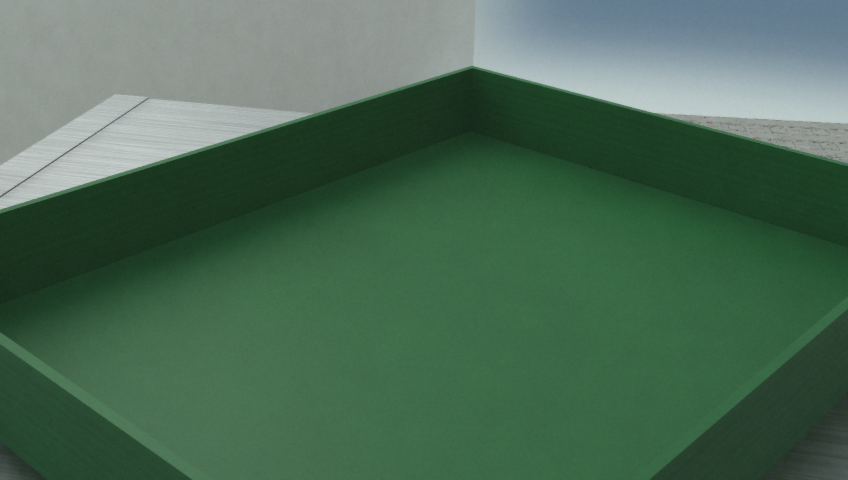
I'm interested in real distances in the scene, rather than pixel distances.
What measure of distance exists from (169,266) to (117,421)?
0.374 ft

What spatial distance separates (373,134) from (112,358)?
14.1 centimetres

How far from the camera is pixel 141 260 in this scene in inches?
11.98

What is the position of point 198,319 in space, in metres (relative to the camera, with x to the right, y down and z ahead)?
(-0.058, 0.020, 0.274)

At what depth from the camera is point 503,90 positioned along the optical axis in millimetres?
391

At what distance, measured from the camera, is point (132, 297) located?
0.933 feet

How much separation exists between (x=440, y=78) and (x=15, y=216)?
16.5 centimetres

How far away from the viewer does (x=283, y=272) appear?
29.9 centimetres

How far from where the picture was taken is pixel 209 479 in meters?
0.177

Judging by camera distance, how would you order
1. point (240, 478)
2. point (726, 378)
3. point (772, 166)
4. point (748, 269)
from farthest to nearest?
point (772, 166), point (748, 269), point (726, 378), point (240, 478)

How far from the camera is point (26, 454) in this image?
223 mm

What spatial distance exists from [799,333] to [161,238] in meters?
0.178

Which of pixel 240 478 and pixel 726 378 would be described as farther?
pixel 726 378

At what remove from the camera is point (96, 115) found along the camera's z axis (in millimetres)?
425

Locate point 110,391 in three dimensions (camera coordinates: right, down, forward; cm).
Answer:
(-7.1, 3.4, 24.4)

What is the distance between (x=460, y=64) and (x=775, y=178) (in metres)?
5.141

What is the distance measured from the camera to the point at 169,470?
0.181 metres

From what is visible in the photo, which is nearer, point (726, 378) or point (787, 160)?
point (726, 378)

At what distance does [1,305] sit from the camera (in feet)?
0.916

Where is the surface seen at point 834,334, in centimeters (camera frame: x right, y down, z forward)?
(8.9, 2.0, 23.2)

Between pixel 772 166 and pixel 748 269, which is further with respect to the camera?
pixel 772 166

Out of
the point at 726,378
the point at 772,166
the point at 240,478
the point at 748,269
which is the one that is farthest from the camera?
the point at 772,166

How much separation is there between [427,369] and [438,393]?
1.0 cm
